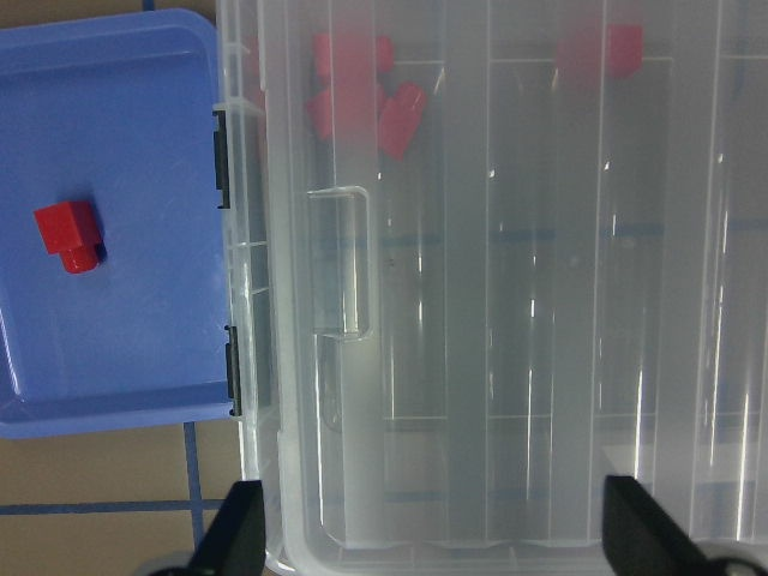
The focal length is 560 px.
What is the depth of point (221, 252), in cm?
48.0
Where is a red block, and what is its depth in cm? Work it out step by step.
Pixel: (67, 227)
Endpoints: (60, 203), (82, 271)
Size in the image = √((82 − 60)² + (271 − 203)²) = 71 px
Actual size ≈ 5.8 cm
Depth = focal length × actual size / size in the image = 560 × 5.8 / 71 = 45.7 cm
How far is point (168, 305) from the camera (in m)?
0.49
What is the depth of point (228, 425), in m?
0.50
